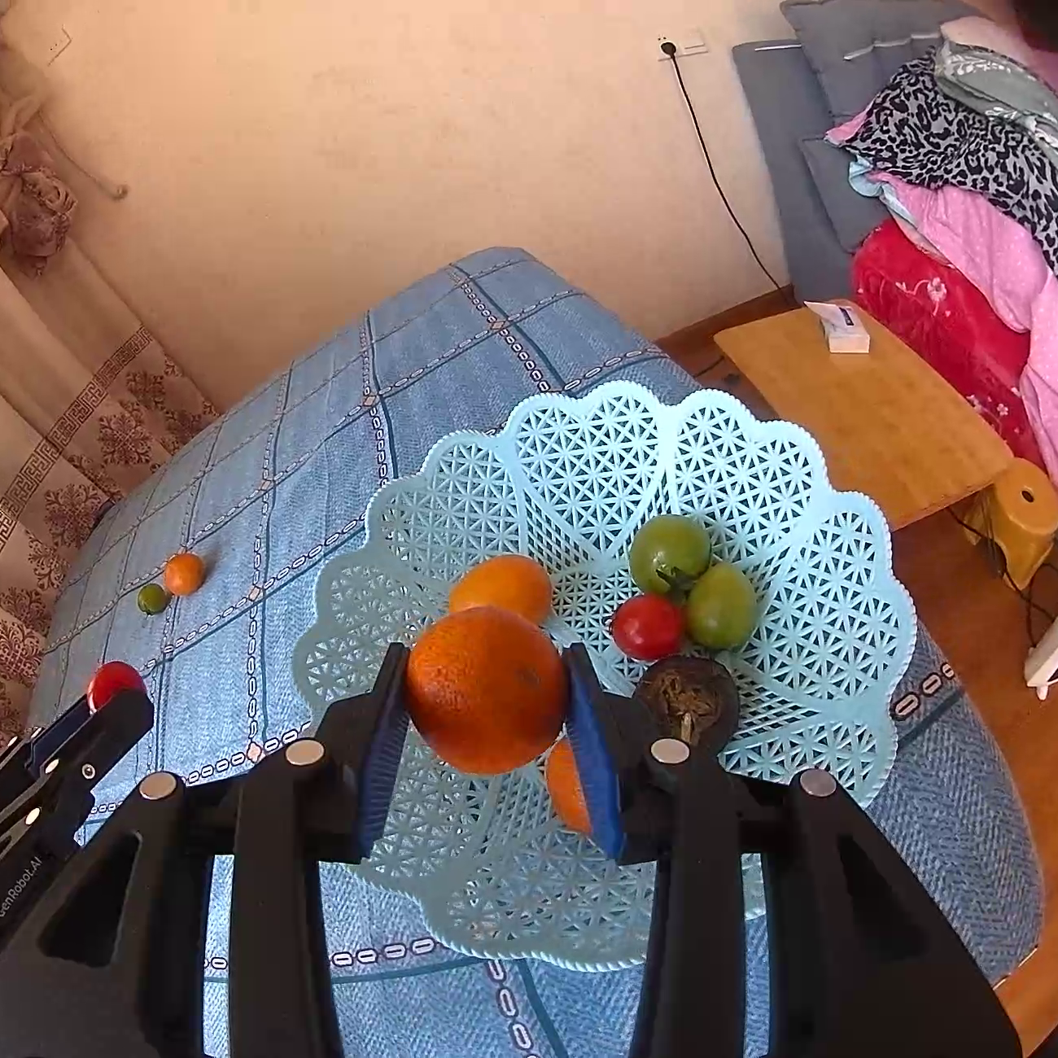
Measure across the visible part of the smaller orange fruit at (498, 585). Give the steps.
Physical size ≈ 3.9 cm
Endpoints: (459, 579), (552, 594)
Size in the image = √((552 - 459)² + (594 - 579)²) = 94 px
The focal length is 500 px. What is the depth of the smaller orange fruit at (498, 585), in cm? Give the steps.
Distance from the camera = focal length × physical size / size in the image = 500 × 3.9 / 94 = 20.7 cm
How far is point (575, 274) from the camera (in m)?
1.175
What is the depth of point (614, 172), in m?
0.985
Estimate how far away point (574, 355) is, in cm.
32.6
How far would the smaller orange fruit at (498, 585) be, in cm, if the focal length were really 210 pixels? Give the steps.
Distance from the camera = focal length × physical size / size in the image = 210 × 3.9 / 94 = 8.7 cm
